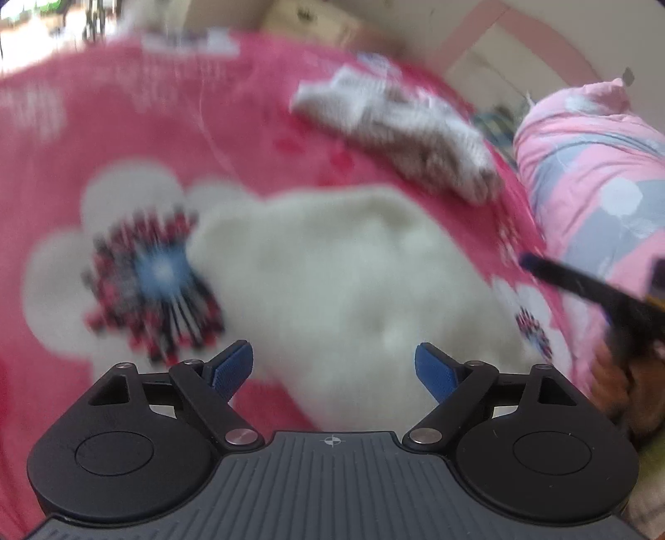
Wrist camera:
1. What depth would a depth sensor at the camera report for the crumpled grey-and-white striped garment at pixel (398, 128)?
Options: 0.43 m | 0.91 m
0.43 m
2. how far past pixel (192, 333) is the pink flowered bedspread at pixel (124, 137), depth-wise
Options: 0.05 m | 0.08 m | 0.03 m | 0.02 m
0.05 m
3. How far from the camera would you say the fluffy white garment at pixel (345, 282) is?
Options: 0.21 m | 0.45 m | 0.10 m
0.21 m
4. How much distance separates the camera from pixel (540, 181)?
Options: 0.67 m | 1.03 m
0.67 m
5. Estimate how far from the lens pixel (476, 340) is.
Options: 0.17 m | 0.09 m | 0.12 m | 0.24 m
0.24 m
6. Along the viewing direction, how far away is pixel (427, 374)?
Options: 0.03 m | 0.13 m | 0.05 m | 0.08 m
0.13 m
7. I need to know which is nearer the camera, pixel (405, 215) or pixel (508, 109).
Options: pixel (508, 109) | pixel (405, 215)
pixel (405, 215)
